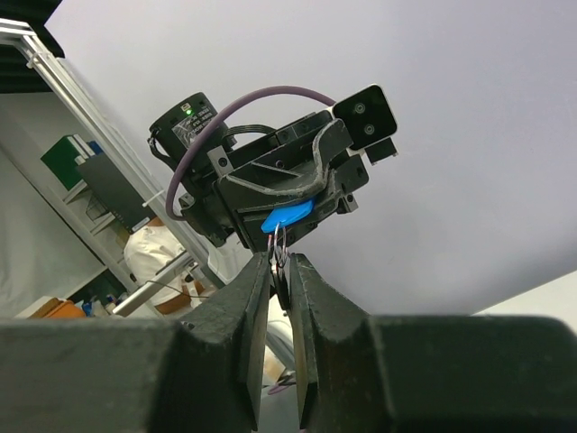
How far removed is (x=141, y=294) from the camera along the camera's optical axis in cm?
91.3

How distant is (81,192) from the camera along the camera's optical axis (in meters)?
2.814

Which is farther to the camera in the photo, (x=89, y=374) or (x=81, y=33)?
(x=81, y=33)

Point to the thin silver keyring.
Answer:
(282, 241)

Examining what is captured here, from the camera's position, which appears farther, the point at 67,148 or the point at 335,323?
the point at 67,148

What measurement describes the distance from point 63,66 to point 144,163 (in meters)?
0.234

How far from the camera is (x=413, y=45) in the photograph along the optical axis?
56.1cm

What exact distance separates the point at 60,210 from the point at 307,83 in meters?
2.958

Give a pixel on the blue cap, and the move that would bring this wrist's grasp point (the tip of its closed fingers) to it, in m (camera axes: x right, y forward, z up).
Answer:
[288,216], offset (0.004, 0.015, 0.018)

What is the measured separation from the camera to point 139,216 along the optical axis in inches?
34.44

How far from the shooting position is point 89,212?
287.4cm

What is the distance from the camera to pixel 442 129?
0.603m

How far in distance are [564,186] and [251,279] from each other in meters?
0.700

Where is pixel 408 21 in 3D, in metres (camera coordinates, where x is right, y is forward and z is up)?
(0.191, 0.550, 0.303)

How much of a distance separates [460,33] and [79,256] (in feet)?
10.229

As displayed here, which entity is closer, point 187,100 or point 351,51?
point 187,100

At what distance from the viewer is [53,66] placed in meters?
0.668

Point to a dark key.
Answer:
(284,288)

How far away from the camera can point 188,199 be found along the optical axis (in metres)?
0.352

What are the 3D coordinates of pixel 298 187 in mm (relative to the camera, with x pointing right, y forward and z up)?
(6, 177, 14)
